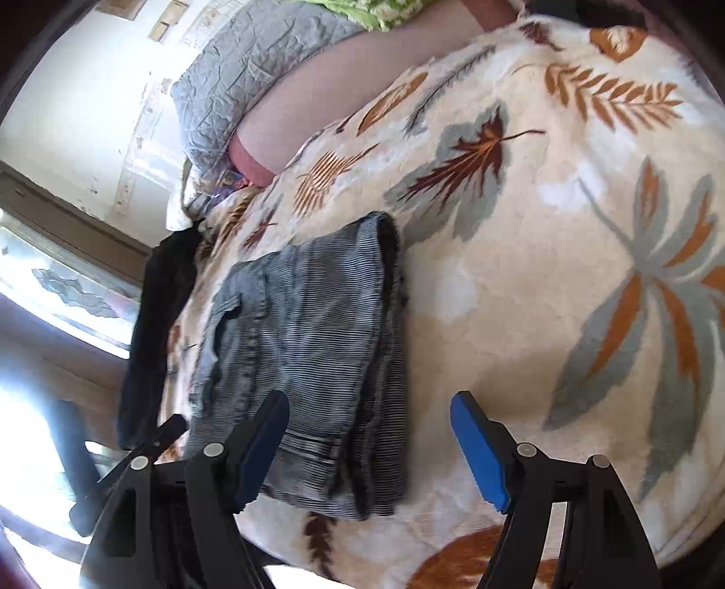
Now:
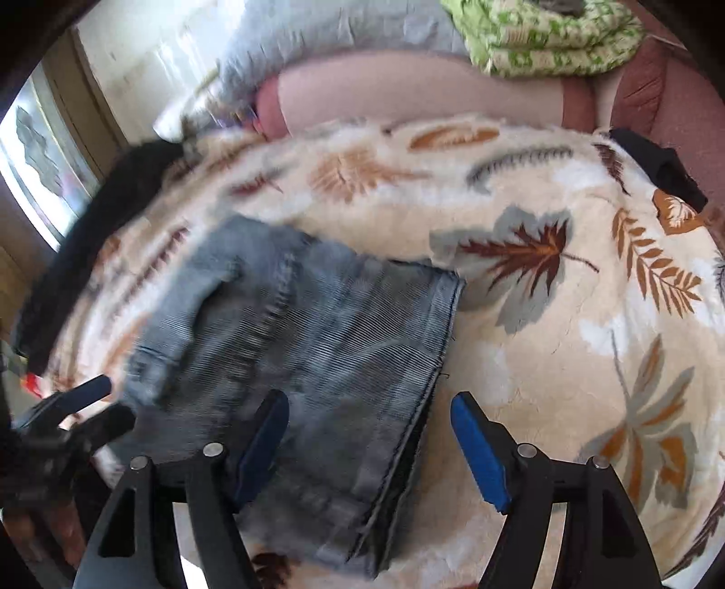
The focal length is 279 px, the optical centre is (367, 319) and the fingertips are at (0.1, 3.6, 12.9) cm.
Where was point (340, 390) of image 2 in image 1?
[308, 352]
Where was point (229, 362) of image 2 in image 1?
[241, 364]
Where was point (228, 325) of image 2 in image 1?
[234, 339]
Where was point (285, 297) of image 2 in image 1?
[265, 302]
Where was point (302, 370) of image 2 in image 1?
[282, 348]
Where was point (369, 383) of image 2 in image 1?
[327, 337]
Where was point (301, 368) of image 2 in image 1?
[281, 347]
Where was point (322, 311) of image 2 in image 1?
[285, 298]
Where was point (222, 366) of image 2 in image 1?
[237, 369]
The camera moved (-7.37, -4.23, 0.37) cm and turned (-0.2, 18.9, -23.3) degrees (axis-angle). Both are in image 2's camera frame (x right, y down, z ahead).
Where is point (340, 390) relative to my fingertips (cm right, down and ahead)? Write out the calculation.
Same point in image 1: (308, 352)
Lens distortion: small
With the camera's turn undone = (308, 352) rotated by (0.2, -18.9, 23.3) degrees = (193, 306)
Disparity in x = 193 - 340 = -147 px
Pixels from centre = 193 - 367 = -174 px
Depth = (focal length * move right - pixels from centre * move ahead) / disparity = (279 * (-7.37) - (-174) * 0.37) / (-147) = (-2056.23 - (-64.38)) / (-147) = -1991.85 / (-147) = 13.5 cm
Right of the camera = (x - centre x) * depth / focal length = (340 - 367) * 13.5 / 279 = -1.3 cm
Down from the camera = (y - centre y) * depth / focal length = (390 - 319) * 13.5 / 279 = 3.4 cm
From the fingertips = (right, down, depth) - fingertips = (-1.3, 3.4, 13.5) - (0.1, 3.6, 12.9) = (-1.4, -0.2, 0.6) cm
Between the fingers? maybe
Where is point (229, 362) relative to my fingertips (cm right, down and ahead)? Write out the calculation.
Same point in image 1: (241, 364)
Lens distortion: small
With the camera's turn undone = (241, 364) rotated by (0.2, -18.9, 23.3) degrees = (97, 285)
Disparity in x = 97 - 229 = -132 px
Pixels from centre = 97 - 367 = -270 px
Depth = (focal length * move right - pixels from centre * move ahead) / disparity = (279 * (-7.37) - (-270) * 0.37) / (-132) = (-2056.23 - (-99.9)) / (-132) = -1956.33 / (-132) = 14.8 cm
Right of the camera: about -8.1 cm
Down from the camera: about 2.5 cm
From the fingertips = (right, down, depth) - fingertips = (-8.1, 2.5, 14.8) - (0.1, 3.6, 12.9) = (-8.2, -1.1, 1.9) cm
Between the fingers? no
